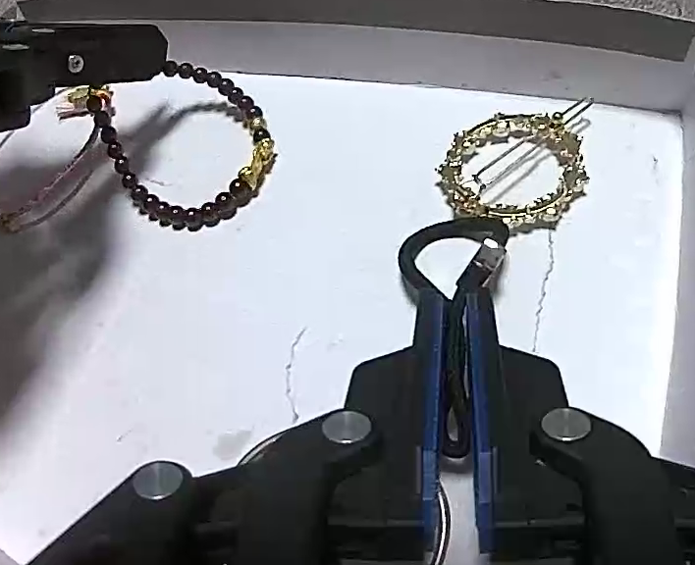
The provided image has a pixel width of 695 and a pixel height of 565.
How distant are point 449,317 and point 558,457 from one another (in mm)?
46

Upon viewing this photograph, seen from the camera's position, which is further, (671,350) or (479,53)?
(479,53)

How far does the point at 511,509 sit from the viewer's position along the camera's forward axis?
0.238ft

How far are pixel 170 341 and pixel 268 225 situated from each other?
44 millimetres

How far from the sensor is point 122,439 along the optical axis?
149 mm

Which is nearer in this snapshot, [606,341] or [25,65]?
[25,65]

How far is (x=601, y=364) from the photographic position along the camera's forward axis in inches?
5.09

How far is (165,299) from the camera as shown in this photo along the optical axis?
0.169 m

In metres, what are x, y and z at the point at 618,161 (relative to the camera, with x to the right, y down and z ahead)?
(0.076, -0.033, 0.155)

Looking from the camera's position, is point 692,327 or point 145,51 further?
point 145,51

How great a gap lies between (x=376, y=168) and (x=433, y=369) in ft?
0.293

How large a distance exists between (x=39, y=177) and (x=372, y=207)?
0.449 feet

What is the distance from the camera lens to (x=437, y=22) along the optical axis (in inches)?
6.57

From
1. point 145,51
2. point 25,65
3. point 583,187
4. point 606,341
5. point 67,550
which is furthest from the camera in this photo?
point 145,51

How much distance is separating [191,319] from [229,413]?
31mm

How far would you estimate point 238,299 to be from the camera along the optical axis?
0.163 m

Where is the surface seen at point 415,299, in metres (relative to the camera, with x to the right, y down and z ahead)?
(0.017, 0.004, 0.150)

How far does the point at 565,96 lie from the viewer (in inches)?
6.60

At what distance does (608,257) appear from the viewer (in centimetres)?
14.2

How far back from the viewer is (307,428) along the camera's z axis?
8.7 centimetres

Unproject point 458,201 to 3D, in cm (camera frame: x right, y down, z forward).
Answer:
(3.0, -2.2, 16.1)

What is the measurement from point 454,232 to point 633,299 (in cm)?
5.0

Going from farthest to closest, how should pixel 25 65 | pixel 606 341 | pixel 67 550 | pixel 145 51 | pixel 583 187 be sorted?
pixel 145 51 > pixel 583 187 > pixel 606 341 > pixel 25 65 > pixel 67 550
